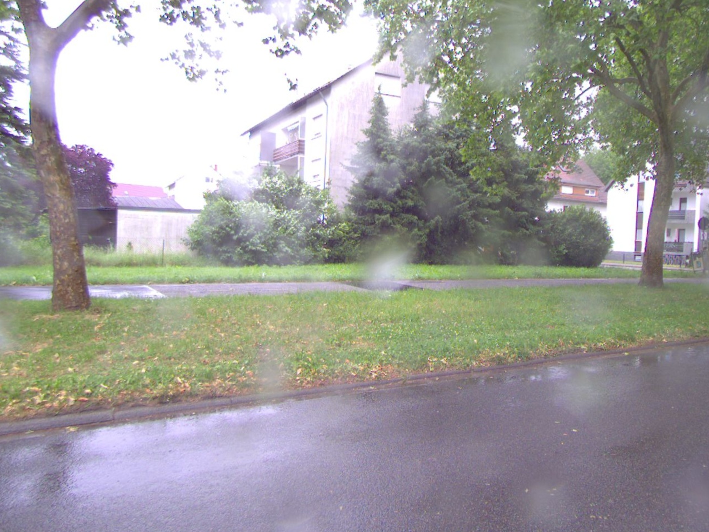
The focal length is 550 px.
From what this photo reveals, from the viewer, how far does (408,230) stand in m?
29.8

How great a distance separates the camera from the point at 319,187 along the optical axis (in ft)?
94.5

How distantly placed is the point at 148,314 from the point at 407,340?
3.73 metres

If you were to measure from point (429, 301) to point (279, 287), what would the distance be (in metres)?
3.17

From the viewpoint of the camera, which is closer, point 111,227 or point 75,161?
point 111,227

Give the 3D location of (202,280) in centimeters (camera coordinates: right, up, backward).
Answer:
(-369, -33, -1331)

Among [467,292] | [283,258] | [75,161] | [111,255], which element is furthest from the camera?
[75,161]

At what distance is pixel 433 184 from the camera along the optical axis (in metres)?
30.1

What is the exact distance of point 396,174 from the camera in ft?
99.0

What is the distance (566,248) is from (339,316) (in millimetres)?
29315

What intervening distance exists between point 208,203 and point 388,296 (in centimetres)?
1553

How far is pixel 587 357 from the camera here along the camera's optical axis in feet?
26.5

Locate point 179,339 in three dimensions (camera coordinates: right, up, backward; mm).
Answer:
(-2105, -852, -6636)

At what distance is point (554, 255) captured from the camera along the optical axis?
1370 inches

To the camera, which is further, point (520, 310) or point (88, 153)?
point (88, 153)

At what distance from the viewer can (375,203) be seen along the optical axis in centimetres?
2943

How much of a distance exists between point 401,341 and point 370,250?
22.8m

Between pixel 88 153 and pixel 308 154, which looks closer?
pixel 308 154

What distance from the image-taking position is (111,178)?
165 ft

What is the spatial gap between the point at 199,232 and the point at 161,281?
39.7 ft

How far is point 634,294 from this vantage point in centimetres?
1317

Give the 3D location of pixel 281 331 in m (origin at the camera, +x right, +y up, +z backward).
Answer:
(-0.99, -0.85, -7.47)

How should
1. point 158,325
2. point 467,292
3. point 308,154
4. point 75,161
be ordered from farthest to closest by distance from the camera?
point 75,161
point 308,154
point 467,292
point 158,325
